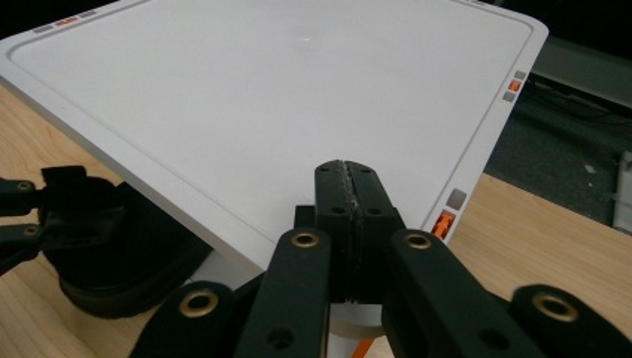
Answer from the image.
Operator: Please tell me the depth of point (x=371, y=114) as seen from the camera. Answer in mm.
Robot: 159 mm
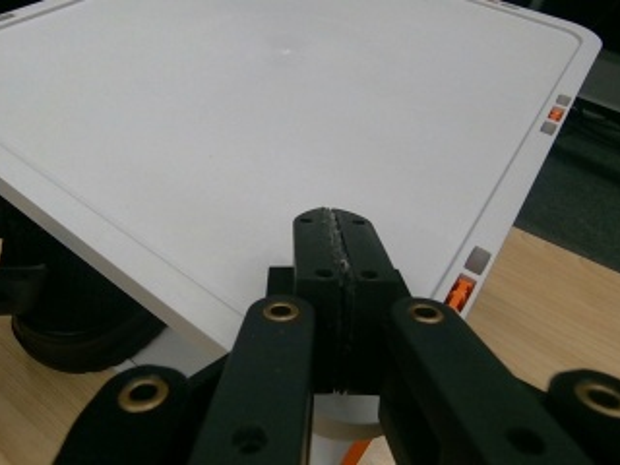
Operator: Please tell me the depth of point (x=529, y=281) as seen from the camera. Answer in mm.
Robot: 335 mm
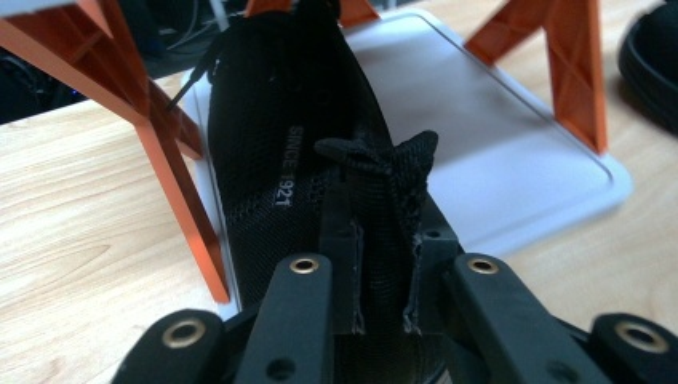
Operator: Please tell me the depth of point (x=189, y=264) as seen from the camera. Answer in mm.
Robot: 225 mm
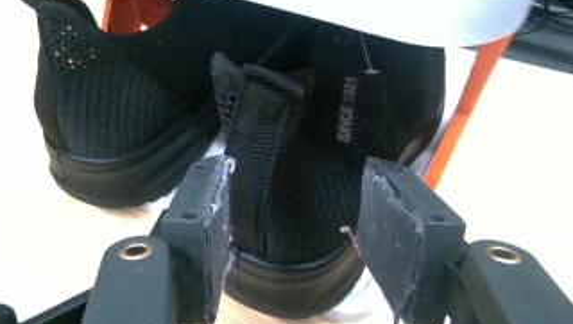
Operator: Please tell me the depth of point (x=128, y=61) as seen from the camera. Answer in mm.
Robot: 199 mm
